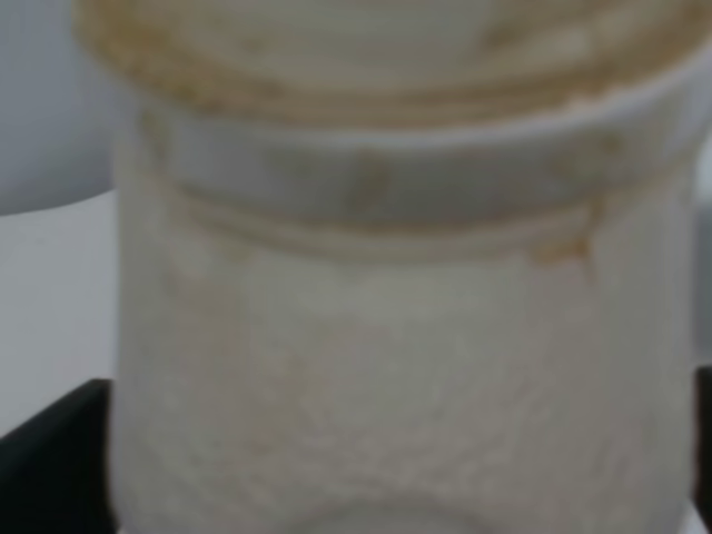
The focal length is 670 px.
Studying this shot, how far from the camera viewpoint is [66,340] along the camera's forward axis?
0.572 feet

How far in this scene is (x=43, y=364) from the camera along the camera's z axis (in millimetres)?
168

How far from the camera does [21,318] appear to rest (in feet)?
0.591

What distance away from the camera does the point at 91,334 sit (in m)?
0.176

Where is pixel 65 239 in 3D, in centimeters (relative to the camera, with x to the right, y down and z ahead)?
(-8.8, -0.7, 20.7)

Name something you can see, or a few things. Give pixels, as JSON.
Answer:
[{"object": "bottle", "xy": [389, 356]}]

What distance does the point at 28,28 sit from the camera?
258 mm

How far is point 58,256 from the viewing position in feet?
0.658

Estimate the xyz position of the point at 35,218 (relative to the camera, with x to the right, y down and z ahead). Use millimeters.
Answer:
(-101, -14, 216)

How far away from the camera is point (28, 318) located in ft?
0.591

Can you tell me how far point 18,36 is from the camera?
0.845ft
